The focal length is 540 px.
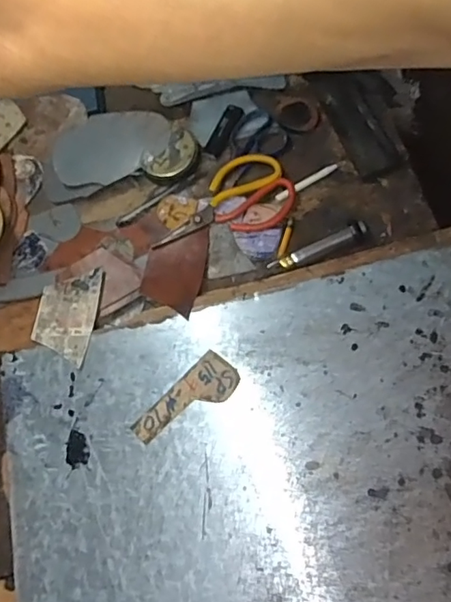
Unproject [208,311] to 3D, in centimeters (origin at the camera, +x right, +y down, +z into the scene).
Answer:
(-1.9, 1.3, 61.3)

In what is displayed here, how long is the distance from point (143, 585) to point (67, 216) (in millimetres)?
454

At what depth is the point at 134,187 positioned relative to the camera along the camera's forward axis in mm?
713

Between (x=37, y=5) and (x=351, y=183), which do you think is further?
(x=351, y=183)

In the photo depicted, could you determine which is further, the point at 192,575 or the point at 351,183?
the point at 351,183

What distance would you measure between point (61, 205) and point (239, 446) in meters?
0.393

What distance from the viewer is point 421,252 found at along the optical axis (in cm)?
58.6

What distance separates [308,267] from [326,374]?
12.7 cm

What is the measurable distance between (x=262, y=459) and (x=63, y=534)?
223mm

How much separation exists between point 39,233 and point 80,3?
514mm

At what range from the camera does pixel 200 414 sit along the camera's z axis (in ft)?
1.890

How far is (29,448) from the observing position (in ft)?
1.958

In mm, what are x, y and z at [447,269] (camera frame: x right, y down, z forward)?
(241, -34, 574)

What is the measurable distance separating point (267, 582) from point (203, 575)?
0.208ft

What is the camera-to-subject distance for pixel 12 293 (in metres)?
0.680

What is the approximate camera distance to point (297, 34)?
221 mm

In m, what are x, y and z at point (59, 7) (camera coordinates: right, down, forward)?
(-0.070, -0.123, 0.238)

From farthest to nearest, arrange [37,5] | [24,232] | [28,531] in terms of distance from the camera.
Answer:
[24,232], [28,531], [37,5]

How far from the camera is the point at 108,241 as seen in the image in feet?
2.261

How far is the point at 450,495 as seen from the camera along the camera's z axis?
506 mm

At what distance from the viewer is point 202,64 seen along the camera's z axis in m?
0.242

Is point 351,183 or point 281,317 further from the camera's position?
point 351,183

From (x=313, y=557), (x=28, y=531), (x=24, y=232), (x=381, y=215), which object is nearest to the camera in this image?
(x=313, y=557)
